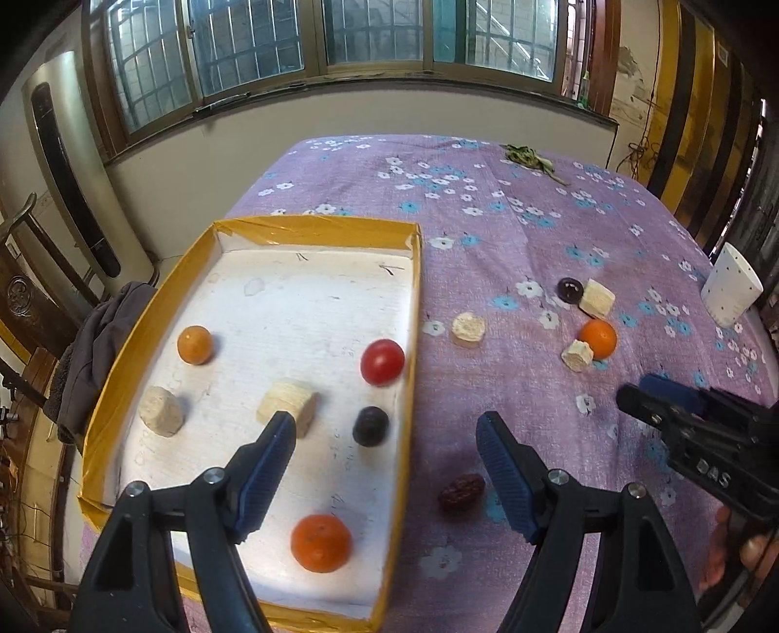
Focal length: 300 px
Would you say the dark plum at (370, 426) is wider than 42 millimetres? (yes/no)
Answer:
no
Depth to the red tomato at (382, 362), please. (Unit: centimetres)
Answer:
19.4
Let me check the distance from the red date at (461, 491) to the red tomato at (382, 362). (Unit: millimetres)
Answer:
96
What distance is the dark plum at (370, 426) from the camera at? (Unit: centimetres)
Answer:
17.3
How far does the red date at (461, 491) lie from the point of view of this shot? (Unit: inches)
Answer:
6.1
